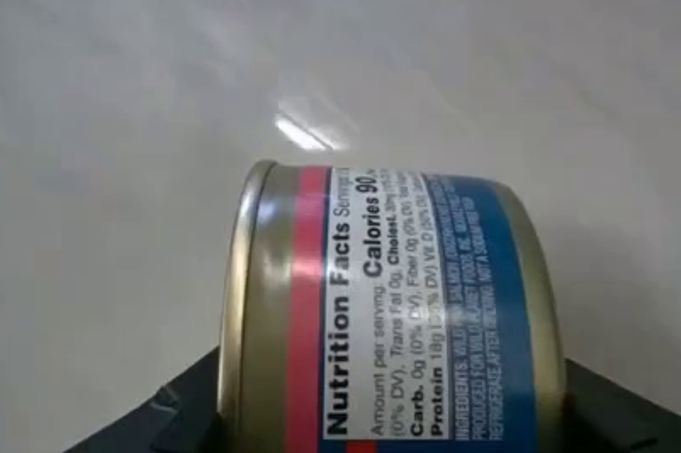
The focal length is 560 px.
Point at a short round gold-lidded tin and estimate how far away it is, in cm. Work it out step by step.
Position in the image: (391, 365)
Endpoints: (221, 362), (561, 362)
Apparent size = 561 - 221 = 340 px
Real size ≈ 4.5 cm
Depth = focal length × real size / apparent size = 560 × 4.5 / 340 = 7.4 cm
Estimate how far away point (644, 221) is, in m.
0.153
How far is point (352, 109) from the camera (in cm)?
20.8
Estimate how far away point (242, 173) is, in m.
0.229
